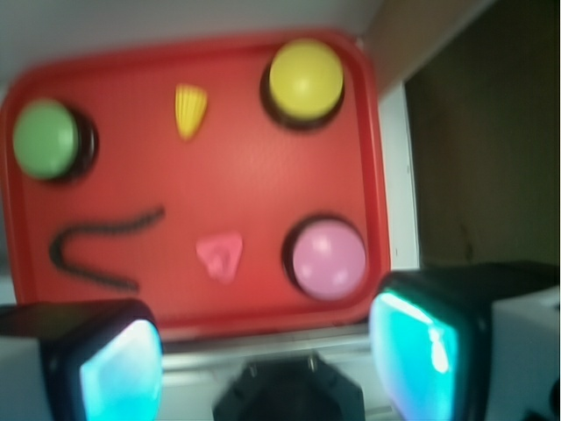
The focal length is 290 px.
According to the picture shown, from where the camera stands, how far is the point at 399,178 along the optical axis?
0.995 feet

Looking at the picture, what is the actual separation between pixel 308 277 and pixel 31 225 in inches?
11.78

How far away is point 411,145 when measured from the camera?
0.988ft

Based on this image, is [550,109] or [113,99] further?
[113,99]

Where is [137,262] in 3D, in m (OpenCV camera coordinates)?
(-0.135, 0.050, 0.299)

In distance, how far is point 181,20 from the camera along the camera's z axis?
0.854 ft

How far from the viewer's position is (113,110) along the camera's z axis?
297mm

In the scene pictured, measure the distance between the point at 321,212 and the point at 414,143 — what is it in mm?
124

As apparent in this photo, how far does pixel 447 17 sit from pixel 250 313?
29.5 cm

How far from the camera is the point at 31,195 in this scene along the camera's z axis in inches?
11.70

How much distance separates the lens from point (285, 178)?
0.981ft

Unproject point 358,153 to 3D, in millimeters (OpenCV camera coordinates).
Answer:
(95, -63, 298)

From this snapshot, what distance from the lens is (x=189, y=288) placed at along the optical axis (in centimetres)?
30.0

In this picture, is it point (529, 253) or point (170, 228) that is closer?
point (529, 253)

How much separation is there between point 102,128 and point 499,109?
0.369 metres

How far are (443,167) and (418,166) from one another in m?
0.024

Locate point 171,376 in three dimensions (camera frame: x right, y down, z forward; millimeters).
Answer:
(-101, 172, 298)

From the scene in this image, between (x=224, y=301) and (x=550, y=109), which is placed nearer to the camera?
(x=550, y=109)

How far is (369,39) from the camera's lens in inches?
10.88

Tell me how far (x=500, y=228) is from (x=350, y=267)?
5.24 inches

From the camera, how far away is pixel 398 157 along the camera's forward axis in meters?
0.303
